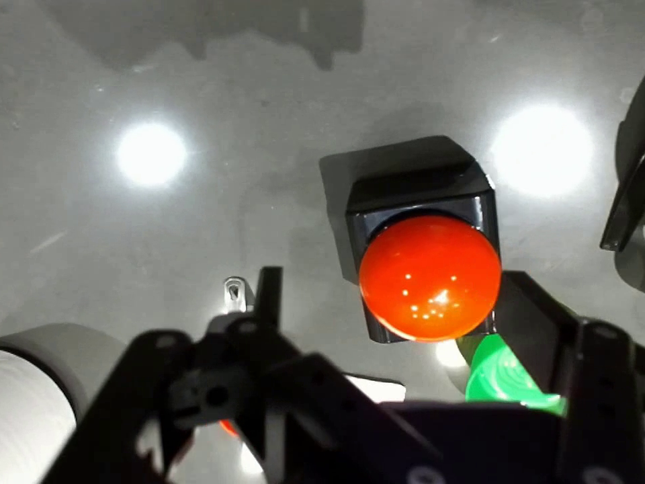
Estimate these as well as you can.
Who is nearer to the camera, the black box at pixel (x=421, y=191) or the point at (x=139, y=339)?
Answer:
Out of the black box at pixel (x=421, y=191) and the point at (x=139, y=339), closest to the camera is the point at (x=139, y=339).
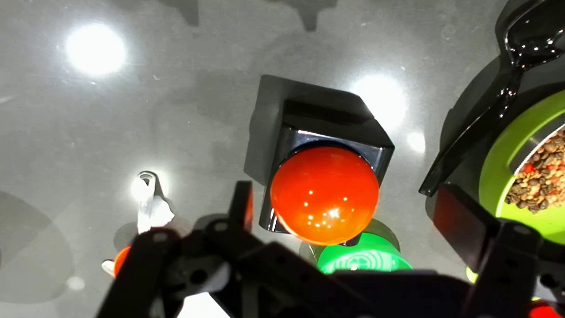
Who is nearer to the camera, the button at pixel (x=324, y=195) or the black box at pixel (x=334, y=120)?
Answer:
Out of the button at pixel (x=324, y=195) and the black box at pixel (x=334, y=120), closest to the camera is the button.
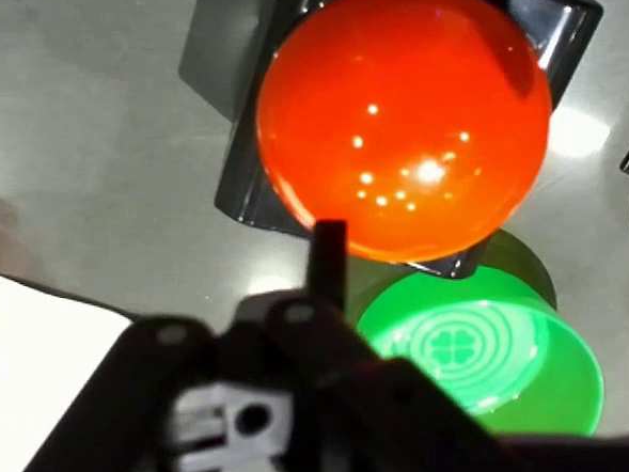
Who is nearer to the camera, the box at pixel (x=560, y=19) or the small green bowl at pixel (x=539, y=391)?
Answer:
Out of the box at pixel (x=560, y=19) and the small green bowl at pixel (x=539, y=391), closest to the camera is the box.
